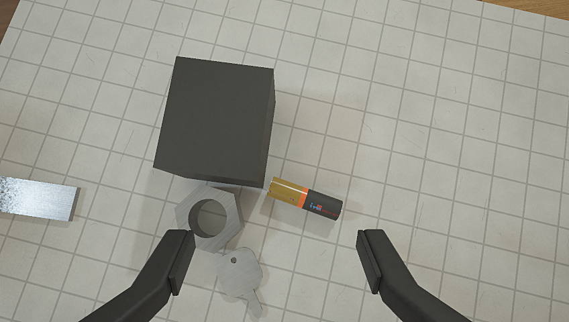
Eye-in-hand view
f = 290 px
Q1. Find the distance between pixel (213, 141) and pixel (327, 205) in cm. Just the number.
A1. 8

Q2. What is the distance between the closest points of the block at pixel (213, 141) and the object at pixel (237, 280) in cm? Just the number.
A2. 4

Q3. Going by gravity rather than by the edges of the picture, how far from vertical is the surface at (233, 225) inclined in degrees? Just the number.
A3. 90

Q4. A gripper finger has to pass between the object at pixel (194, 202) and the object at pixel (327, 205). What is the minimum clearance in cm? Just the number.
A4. 2

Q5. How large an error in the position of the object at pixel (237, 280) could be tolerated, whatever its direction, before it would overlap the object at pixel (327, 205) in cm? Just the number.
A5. 4

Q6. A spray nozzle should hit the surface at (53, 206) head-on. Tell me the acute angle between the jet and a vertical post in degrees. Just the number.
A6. 0

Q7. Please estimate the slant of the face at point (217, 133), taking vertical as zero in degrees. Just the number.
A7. 90

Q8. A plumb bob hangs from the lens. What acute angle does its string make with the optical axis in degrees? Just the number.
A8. 9

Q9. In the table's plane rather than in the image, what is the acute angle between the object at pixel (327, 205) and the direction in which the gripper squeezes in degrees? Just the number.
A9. 20

